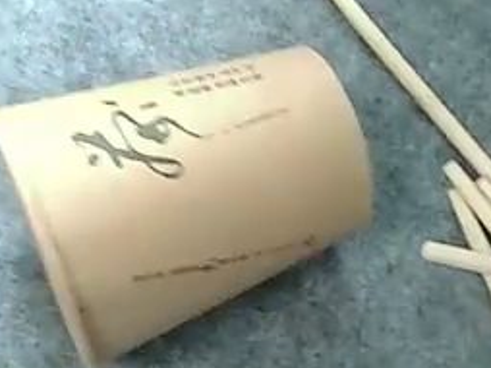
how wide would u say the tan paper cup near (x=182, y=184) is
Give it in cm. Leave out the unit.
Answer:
5.1
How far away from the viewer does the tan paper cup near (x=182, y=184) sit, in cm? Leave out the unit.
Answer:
18.3
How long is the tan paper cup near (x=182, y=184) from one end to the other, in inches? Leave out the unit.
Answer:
3.0
